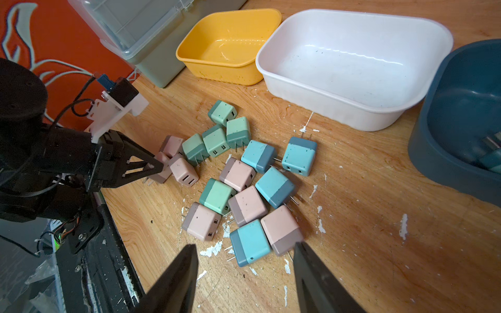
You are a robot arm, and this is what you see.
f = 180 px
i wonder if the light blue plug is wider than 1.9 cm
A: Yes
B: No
A

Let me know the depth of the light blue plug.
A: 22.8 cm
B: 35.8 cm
A

